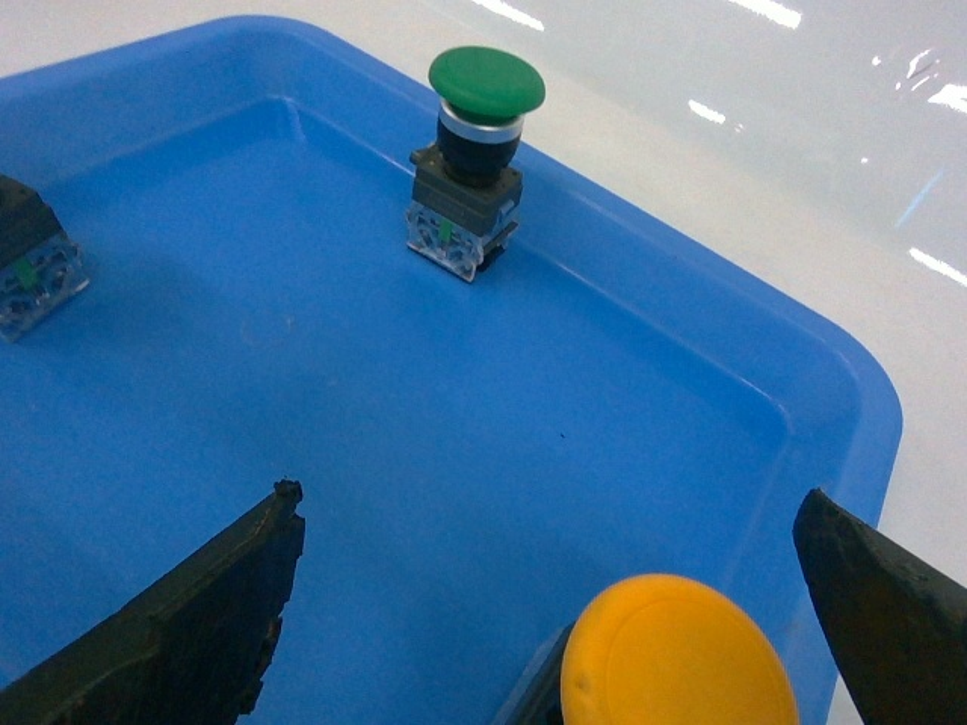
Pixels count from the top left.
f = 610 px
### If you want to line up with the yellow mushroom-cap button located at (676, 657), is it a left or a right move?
right

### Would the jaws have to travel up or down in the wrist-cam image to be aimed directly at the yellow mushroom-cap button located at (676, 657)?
down

